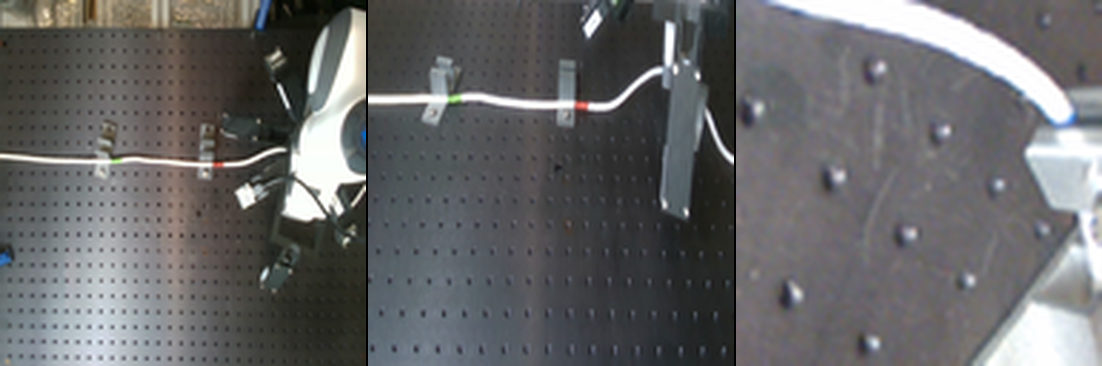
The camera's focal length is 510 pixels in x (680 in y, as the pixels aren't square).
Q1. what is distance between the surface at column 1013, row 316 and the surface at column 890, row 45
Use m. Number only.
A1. 0.077

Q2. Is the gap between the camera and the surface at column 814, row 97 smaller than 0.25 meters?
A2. Yes.

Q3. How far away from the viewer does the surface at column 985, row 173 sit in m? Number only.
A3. 0.154

